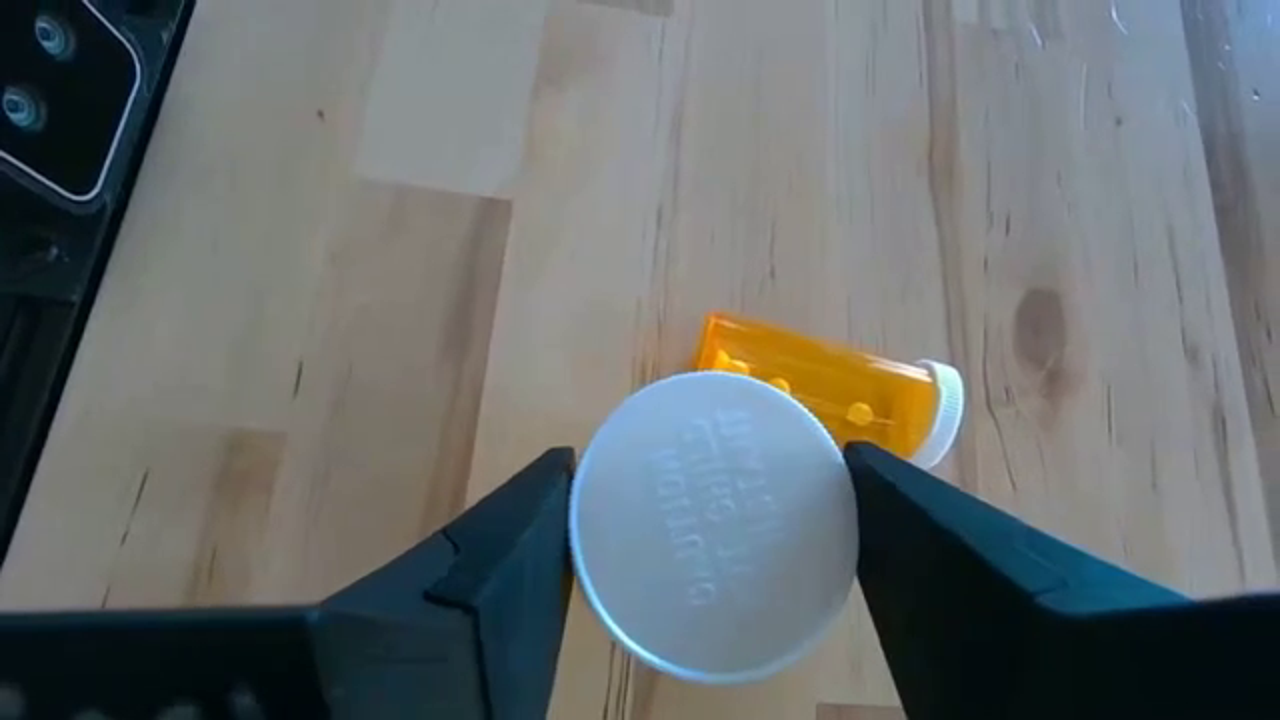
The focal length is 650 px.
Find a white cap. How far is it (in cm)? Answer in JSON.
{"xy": [713, 509], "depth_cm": 9.4}
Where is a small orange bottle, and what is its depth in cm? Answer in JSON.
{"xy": [883, 401], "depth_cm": 16.1}
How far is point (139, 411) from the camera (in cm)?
14.8
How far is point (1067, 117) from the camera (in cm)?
20.8
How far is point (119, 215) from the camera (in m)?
0.16
